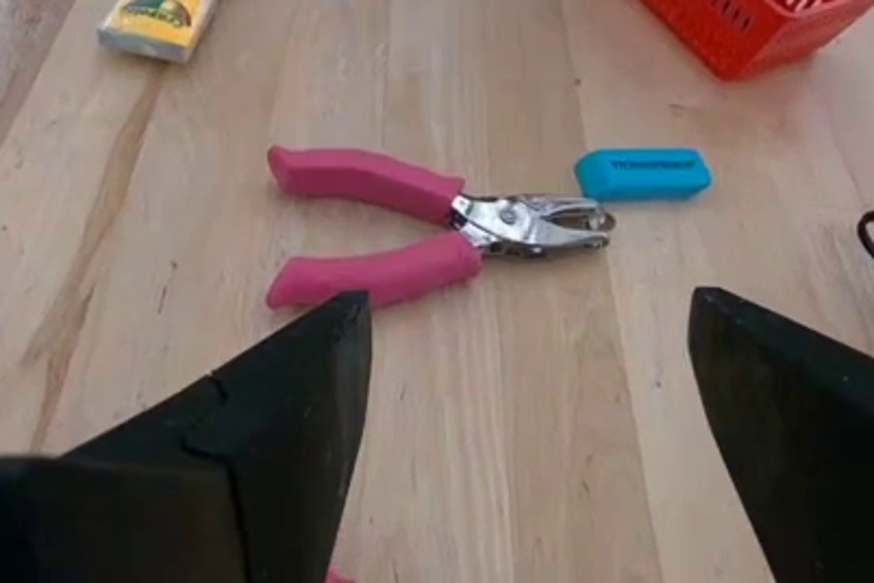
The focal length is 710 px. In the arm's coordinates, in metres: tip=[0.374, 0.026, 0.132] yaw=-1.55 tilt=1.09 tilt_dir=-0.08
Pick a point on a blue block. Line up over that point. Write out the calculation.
Blue block: pixel (642, 172)
Where the gripper would land: (420, 552)
Error right in the picture ≈ 0.087 m
Error up in the picture ≈ 0.150 m
Picture right, in the arm's axes = (cos(yaw), sin(yaw)) = (cos(-1.55), sin(-1.55)) = (0.021, -1.000)
Picture up, in the arm's axes = (-sin(yaw), cos(yaw)) = (1.000, 0.021)
Move = error right · picture right + error up · picture up = 0.087 · (0.021, -1.000) + 0.150 · (1.000, 0.021) = (0.152, -0.084) m
Target = tip + move = (0.374, 0.026) + (0.152, -0.084) = (0.526, -0.058) m
Distance to move = √(0.152² + (-0.084)²) = 0.174 m
Lined up to begin with (within 0.02 m)? 0.174 ≥ 0.02, so no
